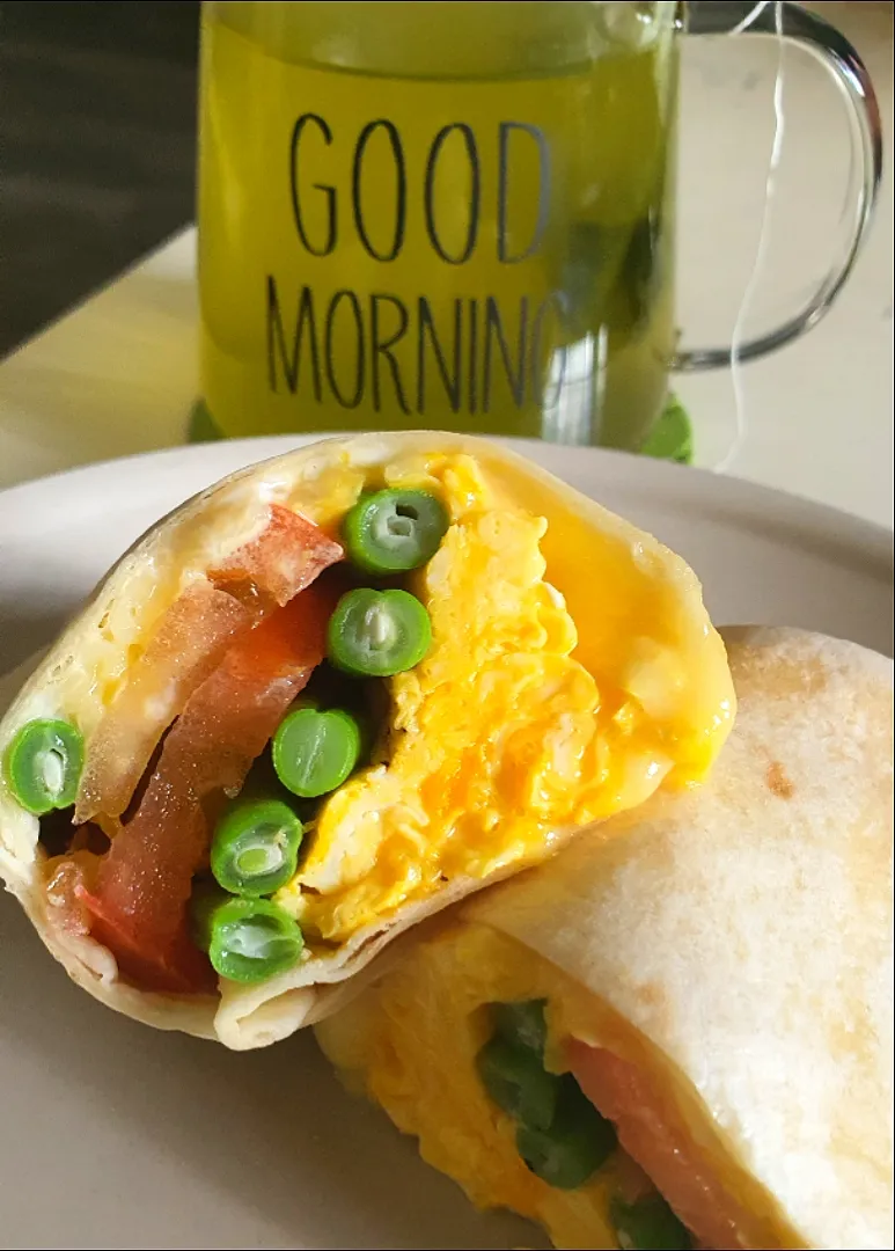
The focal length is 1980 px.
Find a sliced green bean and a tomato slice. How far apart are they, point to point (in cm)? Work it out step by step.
Sliced green bean: pixel (567, 1141), depth: about 22.1 cm
Tomato slice: pixel (193, 775), depth: about 20.1 cm
Difference in the image plane: about 5.8 cm
Depth difference = 22.1 - 20.1 = 2.0 cm
Straight-line distance = sqrt(difference in the image plane^2 + depth difference^2) = sqrt(5.8^2 + 2.0^2) = 6.1 cm
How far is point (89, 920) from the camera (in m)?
0.199
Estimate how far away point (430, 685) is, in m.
0.204
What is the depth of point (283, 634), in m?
0.202
